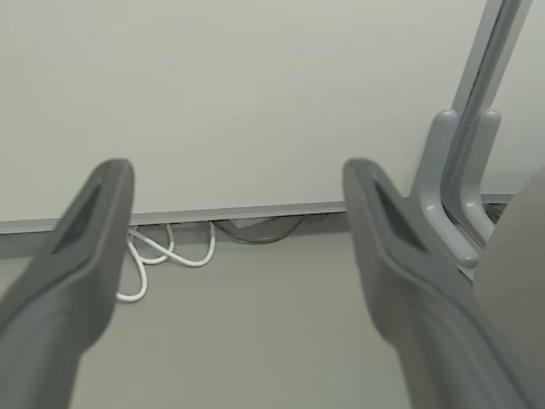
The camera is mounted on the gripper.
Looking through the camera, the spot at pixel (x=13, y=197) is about 713 millimetres away.
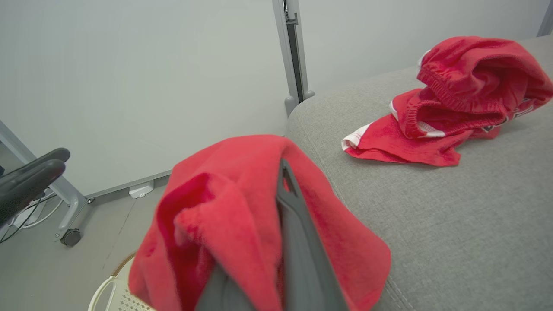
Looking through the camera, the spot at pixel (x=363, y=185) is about 256 millimetres away.
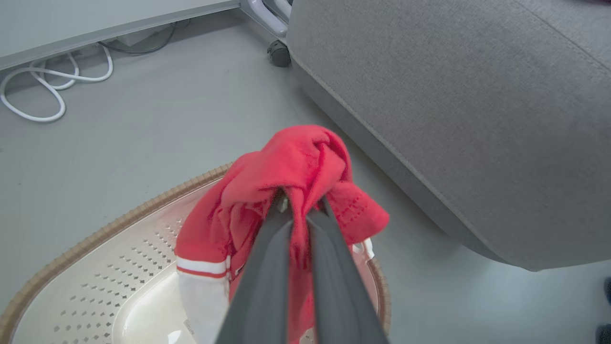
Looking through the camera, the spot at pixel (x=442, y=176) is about 313 millimetres away.
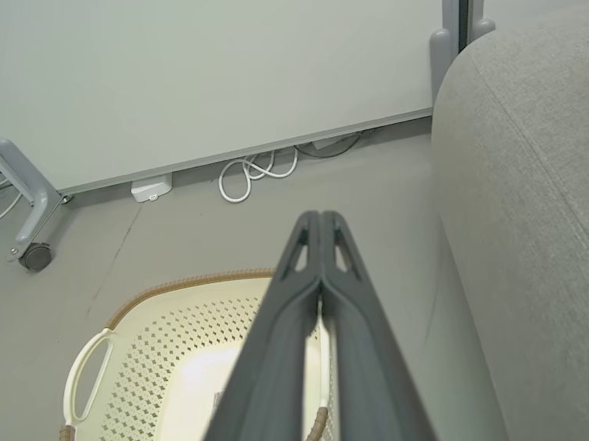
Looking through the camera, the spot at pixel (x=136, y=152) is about 865 millimetres away.
